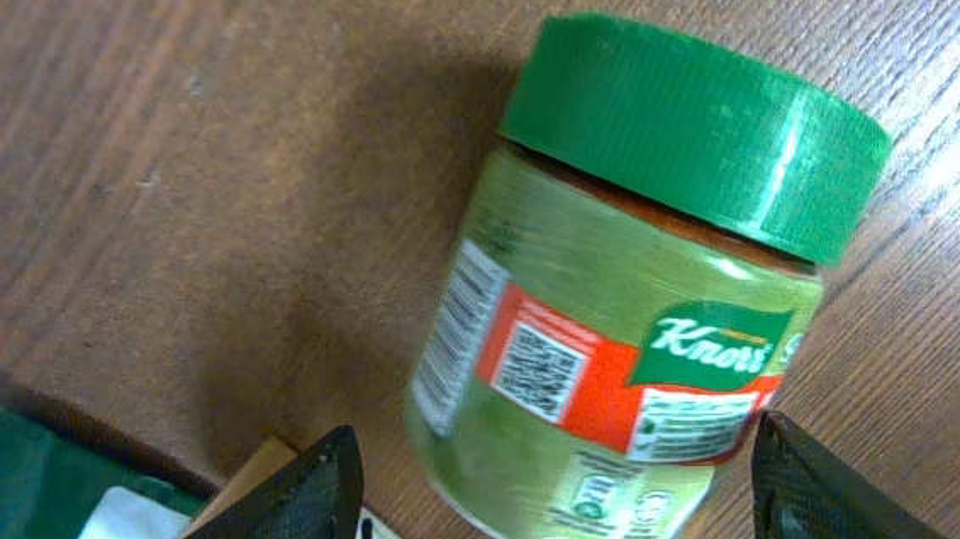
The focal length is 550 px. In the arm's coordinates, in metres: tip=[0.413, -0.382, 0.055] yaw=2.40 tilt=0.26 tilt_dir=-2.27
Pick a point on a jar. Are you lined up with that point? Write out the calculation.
Jar: pixel (680, 177)
Going straight down, the gripper lands at: (538, 455)
Gap right in the picture ≈ 0.019 m
Gap up in the picture ≈ 0.049 m
Picture right, in the arm's axes = (cos(yaw), sin(yaw)) = (cos(2.40), sin(2.40)) = (-0.737, 0.675)
Picture up, in the arm's axes = (-sin(yaw), cos(yaw)) = (-0.675, -0.737)
Move = gap right × picture right + gap up × picture up = 0.019 × (-0.737, 0.675) + 0.049 × (-0.675, -0.737) = (-0.047, -0.023) m
New position = tip + move = (0.413, -0.382) + (-0.047, -0.023) = (0.366, -0.405) m
Length of the move = √((-0.047)² + (-0.023)²) = 0.052 m
Lined up (within 0.02 m)? 0.052 ≥ 0.02, so no
